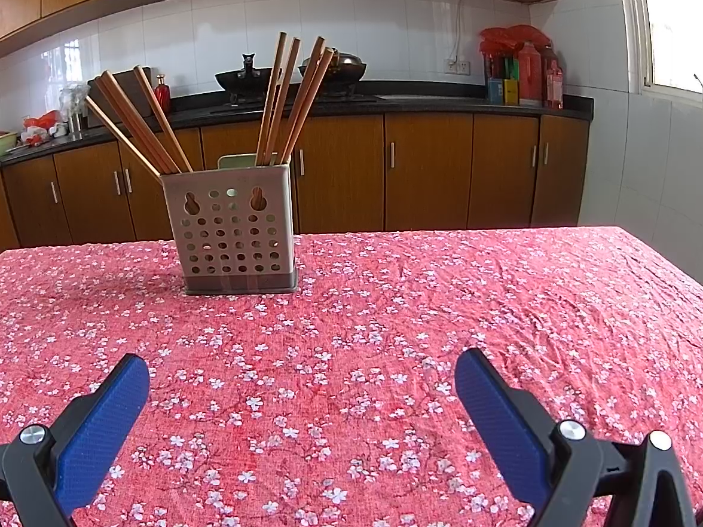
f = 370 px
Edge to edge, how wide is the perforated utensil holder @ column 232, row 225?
Somewhere near 12.9 cm.

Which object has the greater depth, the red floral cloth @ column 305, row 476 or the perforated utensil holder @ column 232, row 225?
It would be the perforated utensil holder.

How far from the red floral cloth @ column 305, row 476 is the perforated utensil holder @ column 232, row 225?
Roughly 25.3 cm in a straight line.

